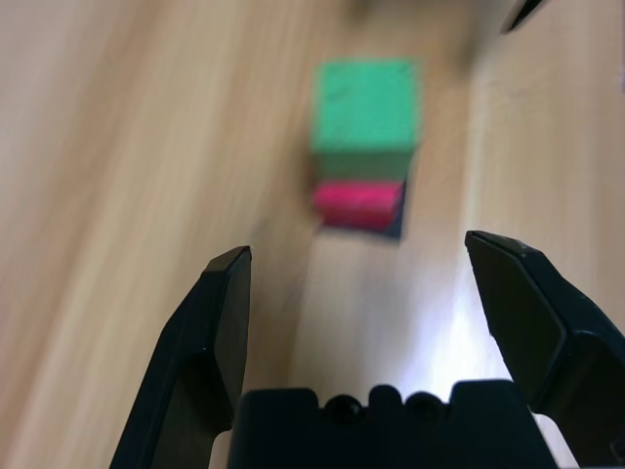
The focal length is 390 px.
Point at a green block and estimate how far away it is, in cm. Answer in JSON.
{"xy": [367, 122], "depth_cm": 15.5}
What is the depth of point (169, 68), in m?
0.262
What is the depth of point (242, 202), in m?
0.232
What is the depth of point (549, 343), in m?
0.079
